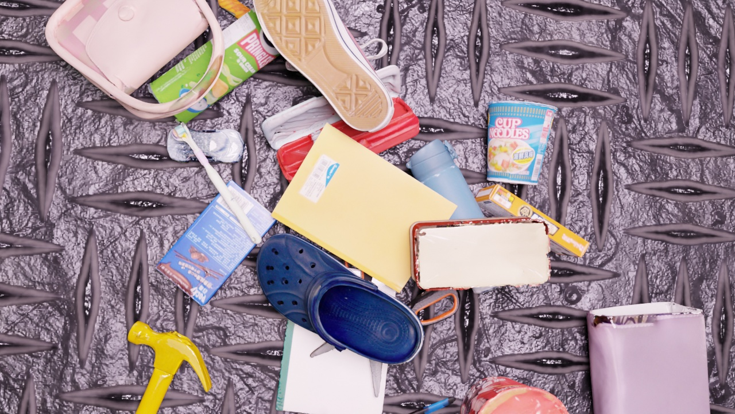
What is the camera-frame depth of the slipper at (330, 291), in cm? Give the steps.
Opposite edges: (258, 252), (414, 356)
True size across the view ≈ 24.3 cm
Apparent size = √((414 - 258)² + (356 - 252)²) = 187 px
Focal length ≈ 530 px
Depth = focal length × true size / apparent size = 530 × 24.3 / 187 = 68.9 cm
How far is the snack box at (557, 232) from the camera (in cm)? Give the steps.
Opposite edges: (479, 190), (584, 254)
True size across the view ≈ 17.5 cm
Apparent size = √((584 - 479)² + (254 - 190)²) = 123 px
Depth = focal length × true size / apparent size = 530 × 17.5 / 123 = 75.4 cm
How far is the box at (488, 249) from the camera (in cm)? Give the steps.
Opposite edges: (411, 256), (549, 249)
True size across the view ≈ 17.6 cm
Apparent size = √((549 - 411)² + (256 - 249)²) = 138 px
Depth = focal length × true size / apparent size = 530 × 17.6 / 138 = 67.6 cm
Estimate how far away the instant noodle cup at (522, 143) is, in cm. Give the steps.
Opposite edges: (522, 101), (522, 184)
True size across the view ≈ 11.7 cm
Apparent size = 184 - 101 = 83 px
Depth = focal length × true size / apparent size = 530 × 11.7 / 83 = 74.7 cm
